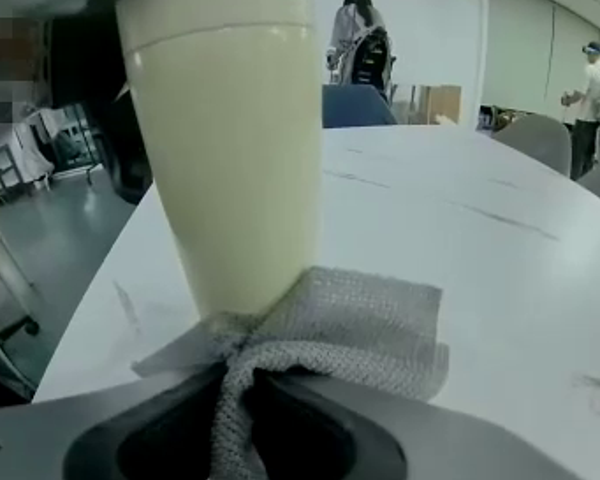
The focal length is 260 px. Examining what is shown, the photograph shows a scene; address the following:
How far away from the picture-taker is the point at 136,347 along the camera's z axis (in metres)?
0.14

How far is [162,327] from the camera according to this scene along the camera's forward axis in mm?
158

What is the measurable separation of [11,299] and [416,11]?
425.7 cm

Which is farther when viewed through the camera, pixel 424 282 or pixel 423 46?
pixel 423 46

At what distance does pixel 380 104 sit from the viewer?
0.93 metres

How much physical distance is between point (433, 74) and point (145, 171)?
10.682 feet

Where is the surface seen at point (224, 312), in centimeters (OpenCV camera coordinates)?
(-3.3, 3.3, 11.3)

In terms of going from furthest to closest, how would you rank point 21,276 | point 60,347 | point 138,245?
point 21,276, point 138,245, point 60,347

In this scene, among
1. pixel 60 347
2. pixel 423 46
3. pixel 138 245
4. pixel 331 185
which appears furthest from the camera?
pixel 423 46

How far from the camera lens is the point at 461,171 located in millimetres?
376

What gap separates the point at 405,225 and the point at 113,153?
121.7 centimetres

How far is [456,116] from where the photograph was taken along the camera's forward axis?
309.9 centimetres

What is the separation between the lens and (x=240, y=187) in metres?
0.08

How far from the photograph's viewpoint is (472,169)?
0.38 m

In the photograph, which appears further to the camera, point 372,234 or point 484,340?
point 372,234

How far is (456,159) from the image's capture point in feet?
1.38

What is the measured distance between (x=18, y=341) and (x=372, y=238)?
5.271 feet

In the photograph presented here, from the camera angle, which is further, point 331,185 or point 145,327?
point 331,185

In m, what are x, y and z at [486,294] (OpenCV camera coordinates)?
(0.143, 0.041, 0.187)

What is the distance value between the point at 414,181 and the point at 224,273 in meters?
0.31

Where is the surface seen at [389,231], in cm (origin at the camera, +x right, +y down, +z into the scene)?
(8.6, -0.8, 25.4)

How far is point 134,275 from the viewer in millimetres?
198

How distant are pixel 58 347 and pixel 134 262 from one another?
99 mm
